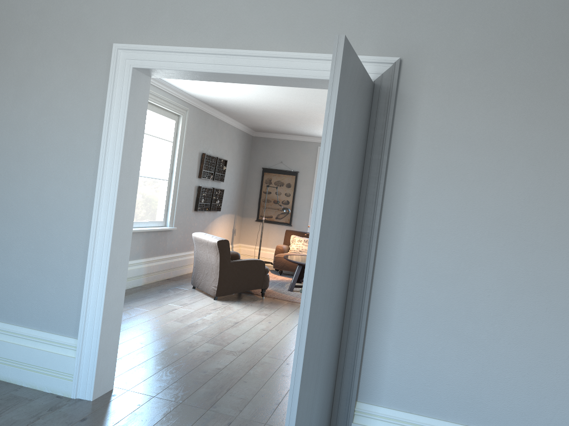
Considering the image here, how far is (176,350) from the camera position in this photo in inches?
165

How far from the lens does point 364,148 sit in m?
2.62

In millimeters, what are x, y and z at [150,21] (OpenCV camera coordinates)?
(-814, -1145, 2989)

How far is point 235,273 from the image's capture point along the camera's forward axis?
639 cm

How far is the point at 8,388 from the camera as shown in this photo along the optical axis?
10.1 feet

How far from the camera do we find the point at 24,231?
10.5ft

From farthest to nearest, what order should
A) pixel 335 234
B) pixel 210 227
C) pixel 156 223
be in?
pixel 210 227
pixel 156 223
pixel 335 234

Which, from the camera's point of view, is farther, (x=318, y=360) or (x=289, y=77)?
(x=289, y=77)

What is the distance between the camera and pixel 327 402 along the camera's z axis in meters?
2.55

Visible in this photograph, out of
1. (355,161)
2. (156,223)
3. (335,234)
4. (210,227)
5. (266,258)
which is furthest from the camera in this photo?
(266,258)

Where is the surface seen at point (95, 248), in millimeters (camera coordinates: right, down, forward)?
(-1161, 237, 3033)

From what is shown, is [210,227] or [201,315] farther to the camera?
[210,227]

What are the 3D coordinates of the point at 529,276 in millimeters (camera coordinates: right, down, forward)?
(1220, 332, 2451)

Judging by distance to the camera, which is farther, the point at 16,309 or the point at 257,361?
the point at 257,361

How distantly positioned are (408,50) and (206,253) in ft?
14.8

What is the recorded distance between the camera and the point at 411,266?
2.59 metres

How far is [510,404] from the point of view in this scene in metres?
2.47

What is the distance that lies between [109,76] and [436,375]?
254cm

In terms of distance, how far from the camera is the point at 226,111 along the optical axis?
8211mm

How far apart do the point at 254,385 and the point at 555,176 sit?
8.02 feet

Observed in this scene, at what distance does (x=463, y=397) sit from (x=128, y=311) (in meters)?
3.74

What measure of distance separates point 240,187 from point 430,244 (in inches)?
303

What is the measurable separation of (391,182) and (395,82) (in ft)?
1.72
